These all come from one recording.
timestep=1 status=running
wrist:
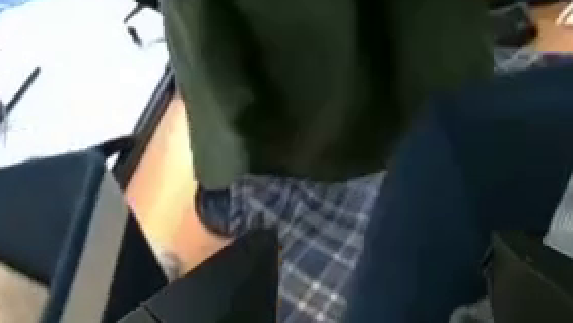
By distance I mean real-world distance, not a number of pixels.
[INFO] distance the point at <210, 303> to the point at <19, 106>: 3639 millimetres.
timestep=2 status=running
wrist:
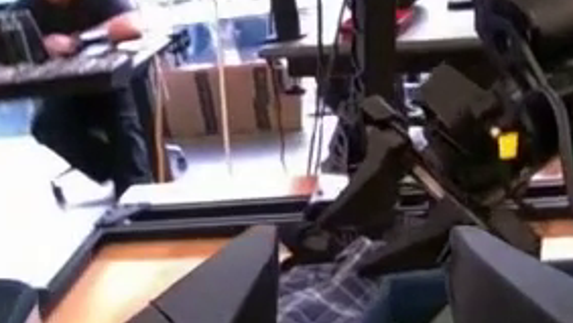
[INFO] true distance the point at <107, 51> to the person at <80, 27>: 469 millimetres.
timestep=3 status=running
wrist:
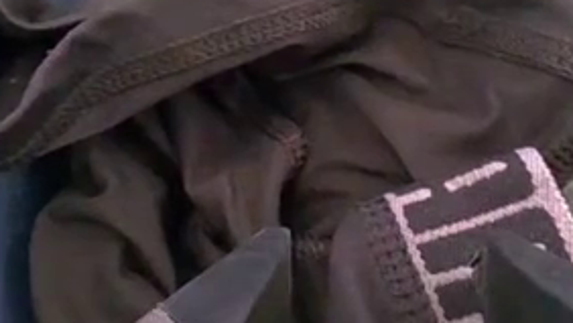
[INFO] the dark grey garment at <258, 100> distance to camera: 151 millimetres.
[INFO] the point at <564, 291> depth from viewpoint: 72 millimetres.
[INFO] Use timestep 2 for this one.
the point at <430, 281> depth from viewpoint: 271 millimetres.
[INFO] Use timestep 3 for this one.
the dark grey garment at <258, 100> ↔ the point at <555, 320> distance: 92 millimetres.
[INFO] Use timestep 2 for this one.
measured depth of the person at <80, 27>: 2934 millimetres.
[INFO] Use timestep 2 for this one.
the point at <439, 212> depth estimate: 456 millimetres.
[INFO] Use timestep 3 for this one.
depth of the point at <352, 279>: 120 millimetres.
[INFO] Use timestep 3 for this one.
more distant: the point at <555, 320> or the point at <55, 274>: The point at <55, 274>.
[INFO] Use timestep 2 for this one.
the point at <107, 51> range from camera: 2557 millimetres.
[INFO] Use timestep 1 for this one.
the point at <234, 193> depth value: 609 millimetres.
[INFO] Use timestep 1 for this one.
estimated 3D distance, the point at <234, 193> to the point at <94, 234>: 293 millimetres.
